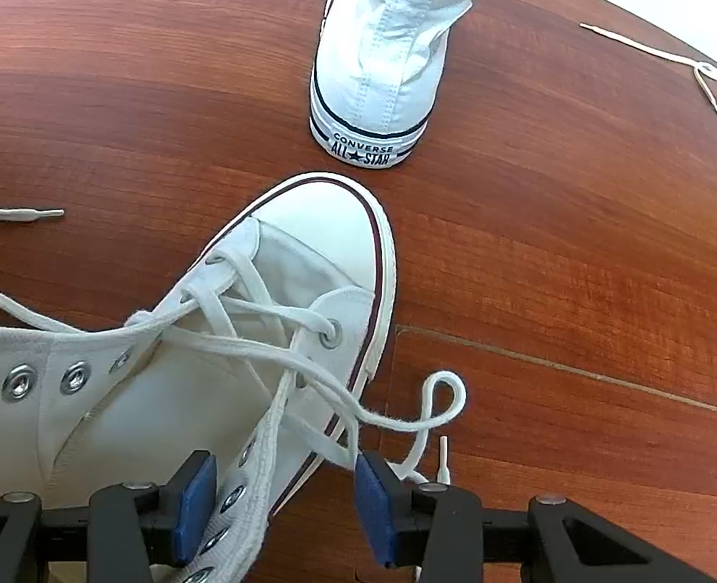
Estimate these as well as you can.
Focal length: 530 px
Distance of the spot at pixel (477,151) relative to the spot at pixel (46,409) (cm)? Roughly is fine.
29 centimetres
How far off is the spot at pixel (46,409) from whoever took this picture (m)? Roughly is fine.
0.12 metres
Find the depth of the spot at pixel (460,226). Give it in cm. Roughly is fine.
30 centimetres
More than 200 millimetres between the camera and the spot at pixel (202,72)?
yep
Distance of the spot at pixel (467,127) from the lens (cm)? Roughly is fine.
35 centimetres
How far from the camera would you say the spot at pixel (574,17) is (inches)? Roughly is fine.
19 inches
